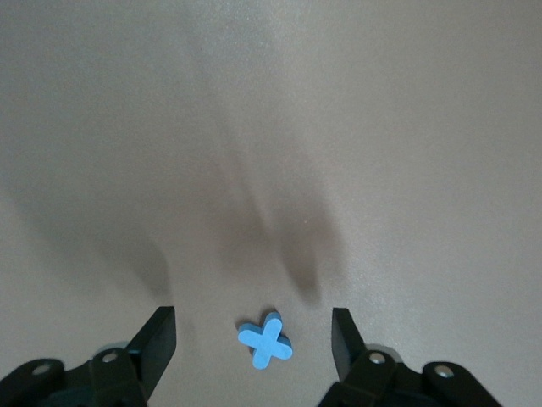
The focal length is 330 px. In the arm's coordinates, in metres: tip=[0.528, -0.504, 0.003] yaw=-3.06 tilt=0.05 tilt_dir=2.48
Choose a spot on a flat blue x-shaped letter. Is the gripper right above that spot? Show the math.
Flat blue x-shaped letter: at (266, 340)
Where the gripper would land: (253, 328)
Error right in the picture ≈ 0.006 m
Error up in the picture ≈ -0.007 m
Picture right, in the arm's axes = (cos(yaw), sin(yaw)) = (cos(-3.06), sin(-3.06)) = (-0.997, -0.082)
Picture up, in the arm's axes = (-sin(yaw), cos(yaw)) = (0.082, -0.997)
Move = error right * picture right + error up * picture up = 0.006 * (-0.997, -0.082) + (-0.007) * (0.082, -0.997) = (-0.007, 0.006) m
Target = tip + move = (0.528, -0.504) + (-0.007, 0.006) = (0.521, -0.498) m
Distance to move = sqrt((-0.007)^2 + 0.006^2) = 0.009 m
Lined up (within 0.02 m)? 0.009 < 0.02, so yes
